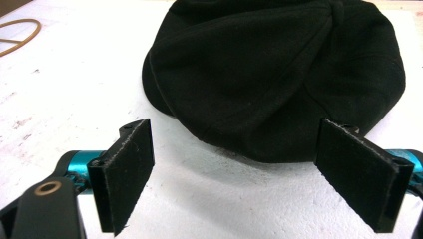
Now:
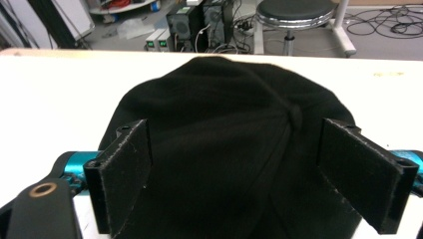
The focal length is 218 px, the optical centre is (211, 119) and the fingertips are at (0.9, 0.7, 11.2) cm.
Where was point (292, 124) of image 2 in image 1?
[334, 18]
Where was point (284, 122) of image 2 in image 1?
[327, 14]
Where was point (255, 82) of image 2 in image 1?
out of view
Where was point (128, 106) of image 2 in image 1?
[177, 10]
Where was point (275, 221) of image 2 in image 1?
[310, 101]
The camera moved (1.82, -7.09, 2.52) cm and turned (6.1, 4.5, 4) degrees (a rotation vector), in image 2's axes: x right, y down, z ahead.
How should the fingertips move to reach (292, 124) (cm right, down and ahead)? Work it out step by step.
Match in image 1: (334, 18)
Lens distortion: small
Corrected for the turn = (334, 18) rotated by (-6.1, -4.5, -4) degrees = (302, 41)
Parallax in y = 41 − 124 = -83 px
Pixels from centre = 41 − 119 = -78 px
Depth = (focal length × move down − pixels from centre × move ahead) ÷ parallax = (218 × (-7.09) − (-78) × 2.52) ÷ (-83) = (-1545.62 − (-196.56)) ÷ (-83) = -1349.06 ÷ (-83) = 16.3 cm
Right of the camera = (x − centre x) × depth ÷ focal length = (292 − 211) × 16.3 ÷ 218 = 6.1 cm
Down from the camera = (y − centre y) × depth ÷ focal length = (124 − 119) × 16.3 ÷ 218 = 0.4 cm
From the fingertips = (right, down, depth) − fingertips = (6.1, 0.4, 16.3) − (0.9, 0.7, 11.2) = (5.2, -0.3, 5.1) cm
Between the fingers? no
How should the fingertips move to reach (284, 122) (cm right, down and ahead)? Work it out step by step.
Match in image 1: (327, 14)
Lens distortion: small
Corrected for the turn = (327, 14) rotated by (-6.1, -4.5, -4) degrees = (295, 38)
Parallax in y = 38 − 122 = -84 px
Pixels from centre = 38 − 119 = -81 px
Depth = (focal length × move down − pixels from centre × move ahead) ÷ parallax = (218 × (-7.09) − (-81) × 2.52) ÷ (-84) = (-1545.62 − (-204.12)) ÷ (-84) = -1341.5 ÷ (-84) = 16.0 cm
Right of the camera = (x − centre x) × depth ÷ focal length = (284 − 211) × 16.0 ÷ 218 = 5.4 cm
Down from the camera = (y − centre y) × depth ÷ focal length = (122 − 119) × 16.0 ÷ 218 = 0.2 cm
From the fingertips = (right, down, depth) − fingertips = (5.4, 0.2, 16.0) − (0.9, 0.7, 11.2) = (4.5, -0.5, 4.8) cm
Between the fingers? no
